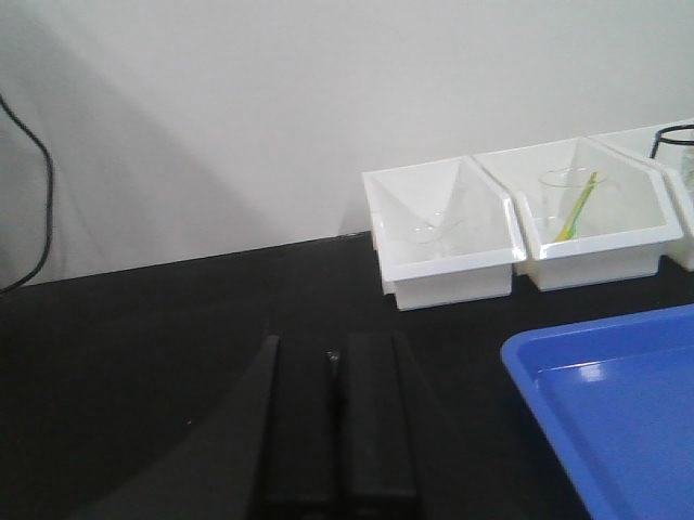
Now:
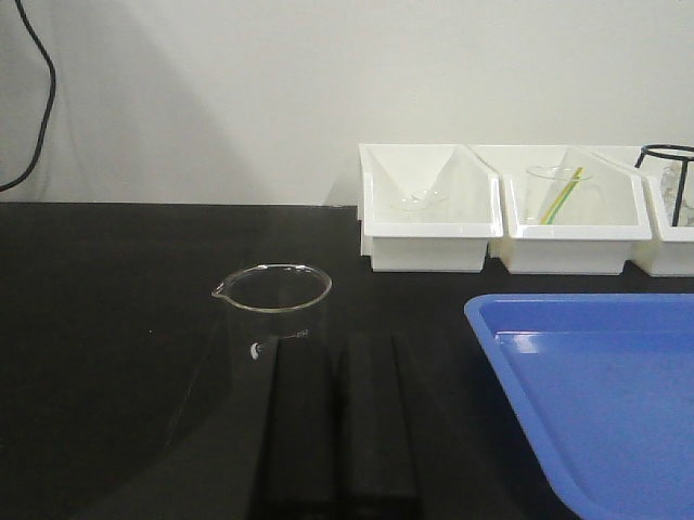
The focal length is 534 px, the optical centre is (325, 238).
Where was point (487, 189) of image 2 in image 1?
[502, 210]
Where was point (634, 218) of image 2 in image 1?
[661, 217]
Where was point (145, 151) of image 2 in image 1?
[153, 213]
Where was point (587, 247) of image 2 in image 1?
[616, 254]
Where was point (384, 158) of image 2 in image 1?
[391, 183]
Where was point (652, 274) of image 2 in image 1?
[689, 269]
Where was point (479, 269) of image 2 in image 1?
[508, 292]
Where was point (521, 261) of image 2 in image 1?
[549, 279]
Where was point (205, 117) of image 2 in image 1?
[205, 171]
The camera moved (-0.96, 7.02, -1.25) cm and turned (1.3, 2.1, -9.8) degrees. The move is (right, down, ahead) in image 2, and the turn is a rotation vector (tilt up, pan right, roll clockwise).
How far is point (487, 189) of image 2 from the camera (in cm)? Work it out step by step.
Match in image 1: (502, 210)
Lens distortion: small
With the camera's turn undone = (502, 210) rotated by (-1.3, -2.1, 9.8) degrees = (482, 251)
Shift in y = 251 - 189 = 62 px
Pixels from centre = 251 - 238 = 13 px
Depth = (focal length · move down - pixels from centre · move ahead) / shift = (534 · 7.02 - 13 · (-1.25)) / 62 = (3748.68 - (-16.25)) / 62 = 3764.93 / 62 = 60.7 cm
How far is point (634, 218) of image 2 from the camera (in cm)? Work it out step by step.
Match in image 1: (661, 217)
Lens distortion: small
With the camera's turn undone = (661, 217) rotated by (-1.3, -2.1, 9.8) degrees = (632, 284)
Shift in y = 284 - 218 = 66 px
Pixels from centre = 284 - 238 = 46 px
Depth = (focal length · move down - pixels from centre · move ahead) / shift = (534 · 7.02 - 46 · (-1.25)) / 66 = (3748.68 - (-57.5)) / 66 = 3806.18 / 66 = 57.7 cm
